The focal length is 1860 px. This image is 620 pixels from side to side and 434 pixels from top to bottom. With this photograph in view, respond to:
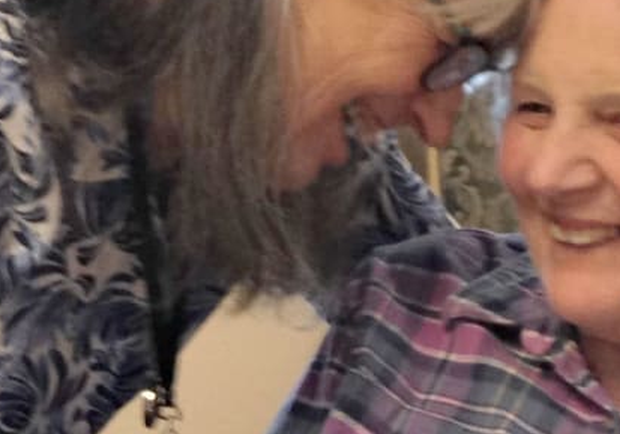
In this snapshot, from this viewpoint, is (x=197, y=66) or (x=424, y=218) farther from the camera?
(x=424, y=218)

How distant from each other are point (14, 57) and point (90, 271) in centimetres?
20

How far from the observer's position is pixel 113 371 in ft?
4.88

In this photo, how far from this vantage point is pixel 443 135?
56.8 inches

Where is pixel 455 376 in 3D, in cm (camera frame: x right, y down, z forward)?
(13, 14, 164)

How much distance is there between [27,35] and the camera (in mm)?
1298

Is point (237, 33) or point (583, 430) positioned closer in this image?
point (237, 33)

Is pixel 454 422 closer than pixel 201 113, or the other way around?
pixel 201 113

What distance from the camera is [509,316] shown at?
1.64 meters

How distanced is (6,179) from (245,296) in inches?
12.1

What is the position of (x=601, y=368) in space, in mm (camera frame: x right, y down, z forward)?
(251, 131, 1604)

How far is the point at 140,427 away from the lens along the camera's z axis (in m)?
3.17

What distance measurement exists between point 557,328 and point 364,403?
182 mm

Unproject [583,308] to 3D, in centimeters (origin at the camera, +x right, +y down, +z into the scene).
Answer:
(22, 7, 149)

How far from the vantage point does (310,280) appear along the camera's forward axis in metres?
1.60

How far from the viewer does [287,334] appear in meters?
3.57

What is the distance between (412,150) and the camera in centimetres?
342

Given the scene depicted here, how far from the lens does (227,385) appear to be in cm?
346

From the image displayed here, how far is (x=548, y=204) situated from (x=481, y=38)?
17 cm

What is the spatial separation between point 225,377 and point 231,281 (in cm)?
198

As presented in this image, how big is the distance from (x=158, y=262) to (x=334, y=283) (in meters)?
0.28
